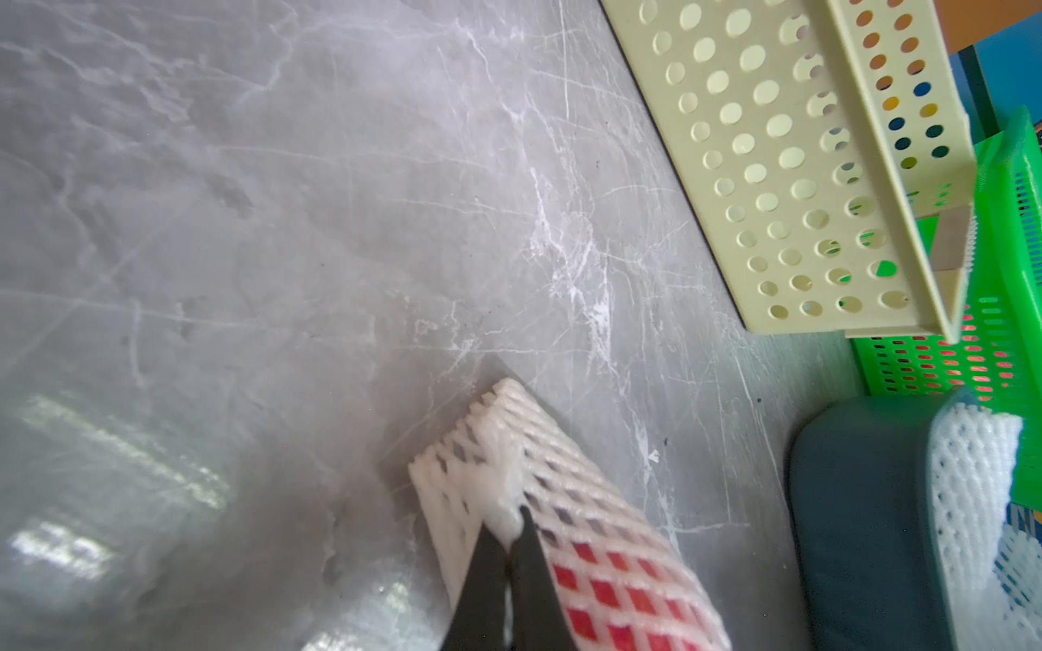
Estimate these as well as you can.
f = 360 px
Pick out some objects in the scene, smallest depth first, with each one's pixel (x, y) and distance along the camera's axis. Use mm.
- beige perforated plastic basket: [822, 153]; 153 mm
- dark gray plastic bin: [859, 480]; 199 mm

